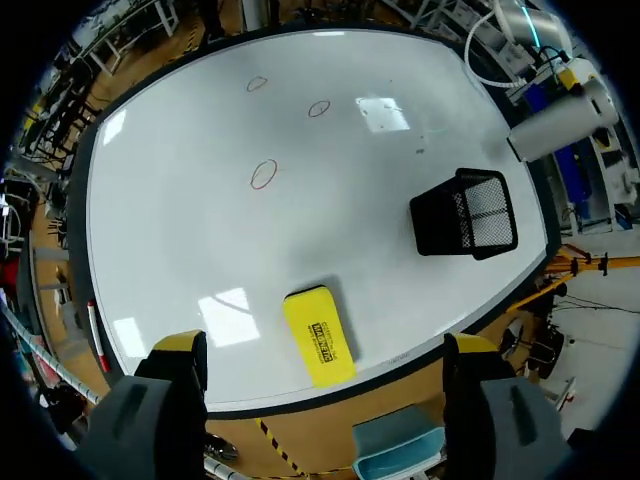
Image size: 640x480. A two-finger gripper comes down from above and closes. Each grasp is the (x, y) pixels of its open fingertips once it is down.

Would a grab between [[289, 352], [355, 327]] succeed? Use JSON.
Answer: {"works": true}

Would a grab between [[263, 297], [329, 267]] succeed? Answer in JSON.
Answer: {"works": false, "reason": "slips"}

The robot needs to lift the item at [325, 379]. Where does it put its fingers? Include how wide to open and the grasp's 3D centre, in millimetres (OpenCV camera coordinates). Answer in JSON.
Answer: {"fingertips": [[289, 345], [350, 325]], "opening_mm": 70, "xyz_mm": [-5, 99, 214]}

